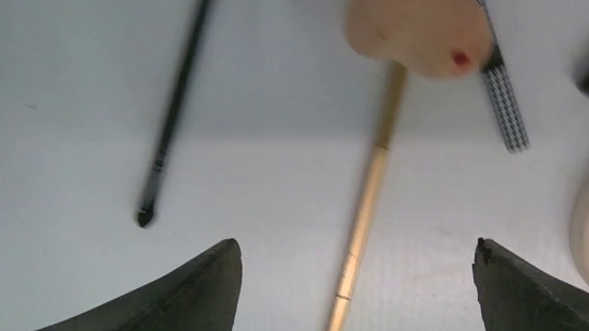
A tool is carried from the checked stick seen at (483, 53) straight over to the gold stick seen at (363, 215). Does it head right or left in the picture?
Answer: left
If you push the checked stick seen at (483, 53) toward the centre of the photo, on which side of it are you, right or left?
Answer: right
